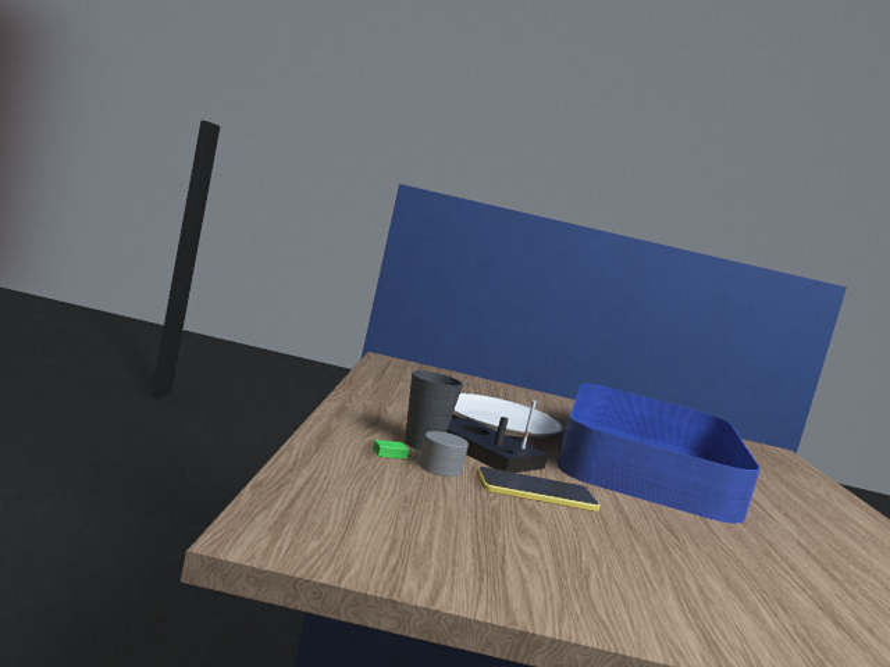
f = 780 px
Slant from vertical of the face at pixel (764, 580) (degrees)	90
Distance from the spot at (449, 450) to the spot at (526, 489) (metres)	0.100
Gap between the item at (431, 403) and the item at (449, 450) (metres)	0.029
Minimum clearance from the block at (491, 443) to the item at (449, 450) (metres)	0.057
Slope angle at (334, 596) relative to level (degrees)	90
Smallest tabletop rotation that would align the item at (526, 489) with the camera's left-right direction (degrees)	6
